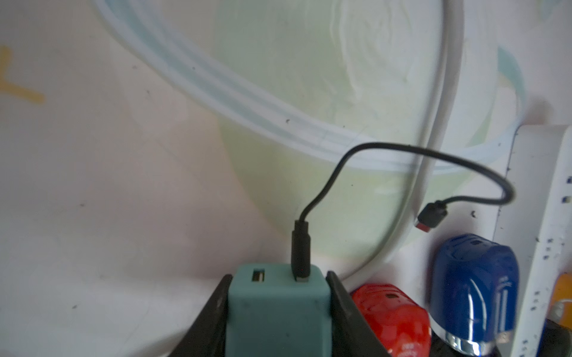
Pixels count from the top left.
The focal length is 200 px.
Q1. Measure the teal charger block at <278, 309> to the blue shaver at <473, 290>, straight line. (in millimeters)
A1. about 136 millimeters

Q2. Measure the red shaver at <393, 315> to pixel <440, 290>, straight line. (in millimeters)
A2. about 57 millimeters

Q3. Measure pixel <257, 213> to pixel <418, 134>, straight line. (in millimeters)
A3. about 111 millimeters

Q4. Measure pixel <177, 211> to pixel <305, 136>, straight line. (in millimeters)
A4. about 70 millimeters

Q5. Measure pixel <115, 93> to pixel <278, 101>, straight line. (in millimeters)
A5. about 67 millimeters

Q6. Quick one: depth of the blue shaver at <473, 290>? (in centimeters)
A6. about 12.6 centimeters

